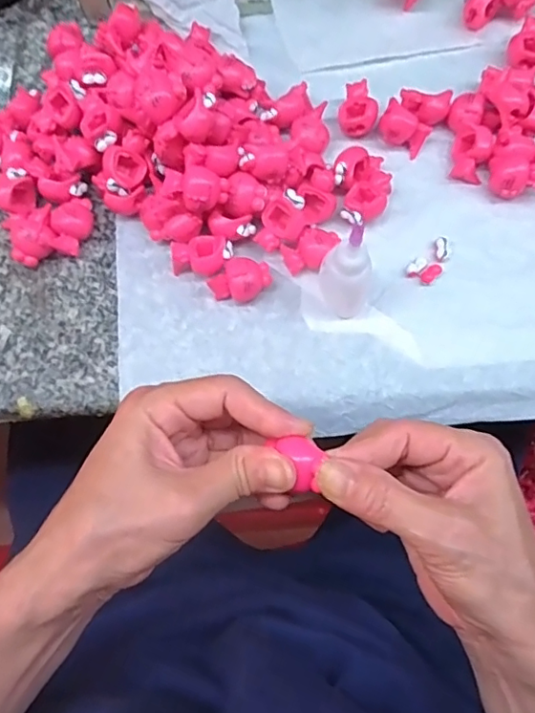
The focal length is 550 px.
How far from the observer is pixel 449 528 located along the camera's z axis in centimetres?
21.3

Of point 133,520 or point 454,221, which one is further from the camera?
point 454,221

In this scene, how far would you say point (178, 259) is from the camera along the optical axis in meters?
0.327

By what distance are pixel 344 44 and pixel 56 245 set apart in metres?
0.236

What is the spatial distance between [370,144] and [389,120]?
0.021 metres

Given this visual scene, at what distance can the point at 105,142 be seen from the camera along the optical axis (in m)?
0.324

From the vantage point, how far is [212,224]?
13.04 inches

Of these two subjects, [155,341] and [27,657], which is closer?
[27,657]

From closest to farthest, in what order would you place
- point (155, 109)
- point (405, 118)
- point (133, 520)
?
point (133, 520) < point (155, 109) < point (405, 118)

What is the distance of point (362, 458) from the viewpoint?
0.235m

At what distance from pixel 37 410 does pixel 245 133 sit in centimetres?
20.7

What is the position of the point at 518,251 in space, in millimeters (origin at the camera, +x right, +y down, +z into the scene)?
(154, -64, 337)

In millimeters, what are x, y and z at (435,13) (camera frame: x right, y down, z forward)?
(116, -236, 377)

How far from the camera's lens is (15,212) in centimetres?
33.8

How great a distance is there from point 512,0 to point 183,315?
303 millimetres

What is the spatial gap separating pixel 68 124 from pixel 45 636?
28.5 cm

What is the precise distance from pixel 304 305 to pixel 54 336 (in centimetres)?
15.4

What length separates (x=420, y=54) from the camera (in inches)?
14.72

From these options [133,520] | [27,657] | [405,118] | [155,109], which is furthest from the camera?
[405,118]

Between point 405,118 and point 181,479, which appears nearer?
point 181,479

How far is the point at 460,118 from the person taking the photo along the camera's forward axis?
346 millimetres

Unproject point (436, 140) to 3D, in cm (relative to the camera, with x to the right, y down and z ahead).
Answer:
(11.1, -14.2, 35.9)

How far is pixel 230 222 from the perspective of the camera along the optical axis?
32.7 centimetres
